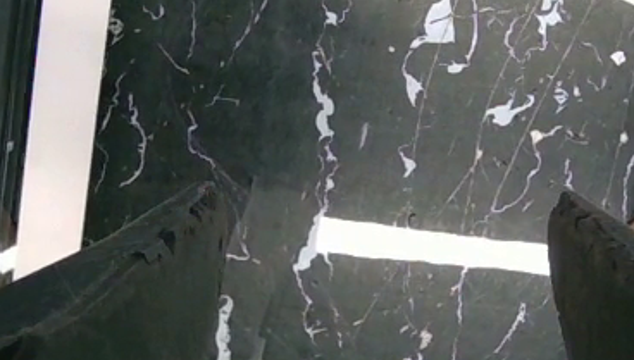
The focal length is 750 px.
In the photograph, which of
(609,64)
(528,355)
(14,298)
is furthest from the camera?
(528,355)

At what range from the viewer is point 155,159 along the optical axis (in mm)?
326

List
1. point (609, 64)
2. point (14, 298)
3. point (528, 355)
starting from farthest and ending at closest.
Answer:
point (528, 355) → point (609, 64) → point (14, 298)

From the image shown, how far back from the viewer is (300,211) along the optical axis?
331 mm

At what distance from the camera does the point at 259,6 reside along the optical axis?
0.307m

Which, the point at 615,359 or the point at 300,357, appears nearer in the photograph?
the point at 615,359

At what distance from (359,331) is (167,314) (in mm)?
237

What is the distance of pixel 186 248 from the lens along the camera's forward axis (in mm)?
126

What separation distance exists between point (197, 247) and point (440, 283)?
8.75 inches

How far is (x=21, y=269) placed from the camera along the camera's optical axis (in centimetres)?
33.8

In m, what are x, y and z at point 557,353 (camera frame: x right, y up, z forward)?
(0.114, -0.082, 0.347)

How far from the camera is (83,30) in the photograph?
1.017 ft

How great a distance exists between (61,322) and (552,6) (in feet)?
0.877

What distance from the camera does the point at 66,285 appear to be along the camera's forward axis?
0.099 metres

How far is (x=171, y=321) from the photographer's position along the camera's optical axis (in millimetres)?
119

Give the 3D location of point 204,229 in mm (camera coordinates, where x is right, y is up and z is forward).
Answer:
(-20, -9, 138)

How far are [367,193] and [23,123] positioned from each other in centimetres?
14.7

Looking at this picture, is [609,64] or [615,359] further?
[609,64]

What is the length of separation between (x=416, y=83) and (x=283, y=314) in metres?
0.120

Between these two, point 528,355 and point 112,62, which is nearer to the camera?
point 112,62

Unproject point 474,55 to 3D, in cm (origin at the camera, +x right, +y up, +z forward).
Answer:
(6.8, 5.3, 31.0)

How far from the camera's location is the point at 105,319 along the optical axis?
0.310 ft
